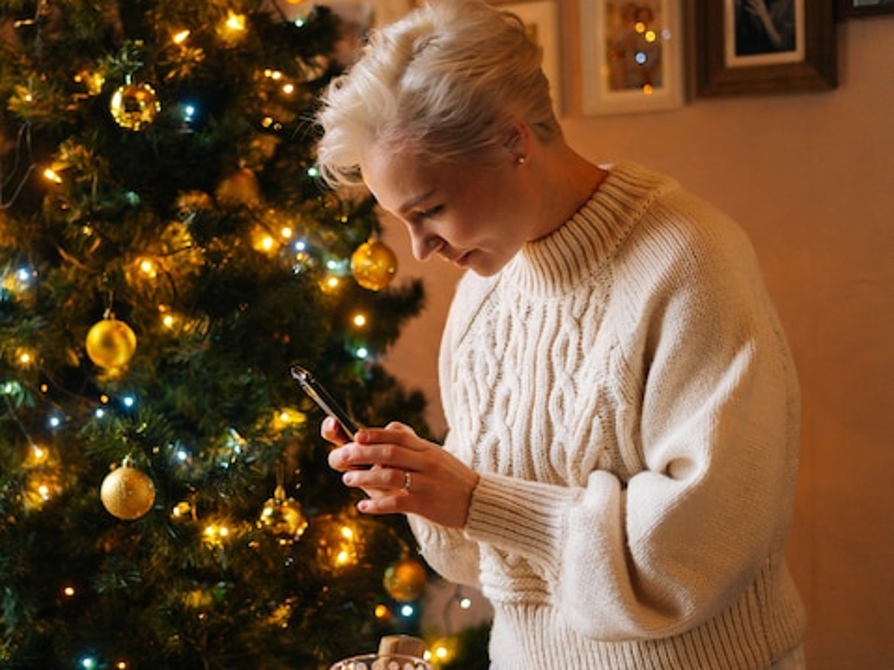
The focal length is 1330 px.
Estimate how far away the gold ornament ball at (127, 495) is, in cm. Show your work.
Endpoints: (124, 463), (124, 521)
True span ≈ 8.2 cm
Span in pixels = 521 - 463 = 58 px
Distance = focal length × true span / span in pixels = 1330 × 8.2 / 58 = 188.0 cm
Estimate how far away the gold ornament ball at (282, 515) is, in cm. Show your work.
Endpoints: (265, 502), (304, 533)
True span ≈ 8.0 cm
Span in pixels = √((304 - 265)² + (533 - 502)²) = 50 px
Distance = focal length × true span / span in pixels = 1330 × 8.0 / 50 = 212.8 cm
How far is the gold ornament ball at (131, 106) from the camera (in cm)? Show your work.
Endpoints: (109, 106), (160, 106)
True span ≈ 7.6 cm
Span in pixels = 160 - 109 = 51 px
Distance = focal length × true span / span in pixels = 1330 × 7.6 / 51 = 198.2 cm
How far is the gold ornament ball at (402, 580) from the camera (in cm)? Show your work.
Endpoints: (383, 580), (427, 580)
True span ≈ 7.4 cm
Span in pixels = 427 - 383 = 44 px
Distance = focal length × true span / span in pixels = 1330 × 7.4 / 44 = 223.7 cm
